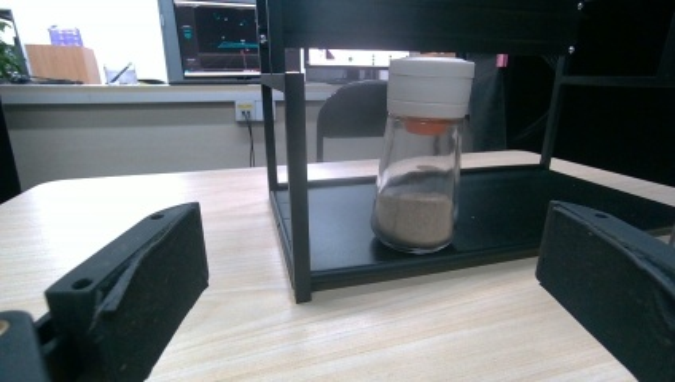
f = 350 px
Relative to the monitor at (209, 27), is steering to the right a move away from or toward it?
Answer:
Away from.
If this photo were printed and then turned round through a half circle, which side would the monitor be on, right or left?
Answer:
Right.
